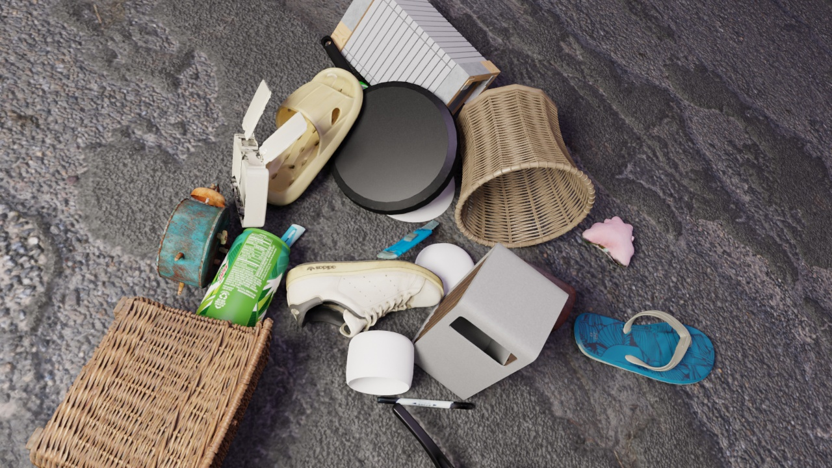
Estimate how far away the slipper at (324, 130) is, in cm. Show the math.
Edge pixels: (356, 76), (267, 201)
Physical size parallel to the image plane: about 24.2 cm
Apparent size = sqrt((356 - 267)^2 + (201 - 76)^2) = 153 px
Focal length: about 600 px
Depth = focal length * physical size / apparent size = 600 * 24.2 / 153 = 94.9 cm
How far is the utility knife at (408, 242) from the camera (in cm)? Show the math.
Edge pixels: (381, 258), (439, 222)
Physical size parallel to the image plane: about 10.9 cm
Apparent size = sqrt((439 - 381)^2 + (258 - 222)^2) = 68 px
Depth = focal length * physical size / apparent size = 600 * 10.9 / 68 = 96.2 cm
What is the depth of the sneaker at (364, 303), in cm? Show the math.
Edge pixels: (287, 301), (443, 297)
Physical size parallel to the image plane: about 23.1 cm
Apparent size = sqrt((443 - 287)^2 + (301 - 297)^2) = 156 px
Depth = focal length * physical size / apparent size = 600 * 23.1 / 156 = 88.8 cm
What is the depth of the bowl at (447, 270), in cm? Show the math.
Edge pixels: (427, 246), (461, 280)
Physical size parallel to the image plane: about 8.0 cm
Apparent size = sqrt((461 - 427)^2 + (280 - 246)^2) = 48 px
Depth = focal length * physical size / apparent size = 600 * 8.0 / 48 = 100.0 cm
